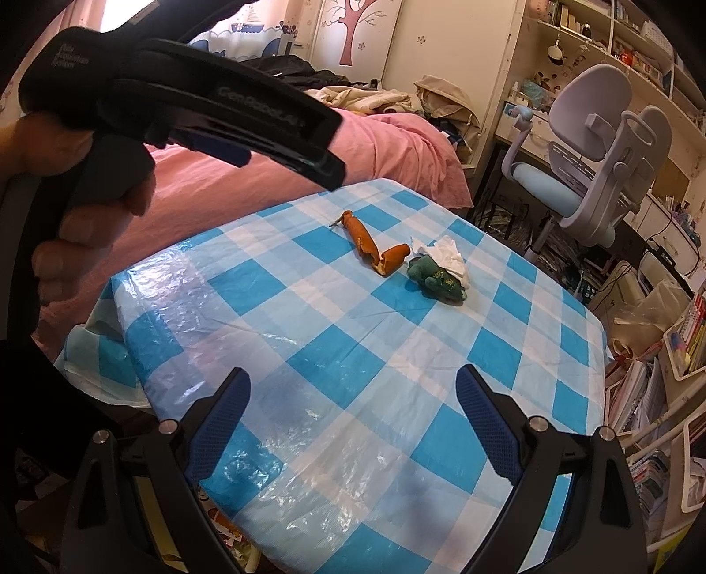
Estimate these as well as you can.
nearer item, pixel (309, 146) vs pixel (473, 273) - Pixel (309, 146)
closer one (pixel (314, 428), pixel (449, 268)) - Pixel (314, 428)
pixel (426, 406) depth - 0.188 m
farther item, pixel (512, 334) vs pixel (140, 314) - Pixel (512, 334)
spatial distance pixel (473, 273) to pixel (426, 406) - 0.210 m
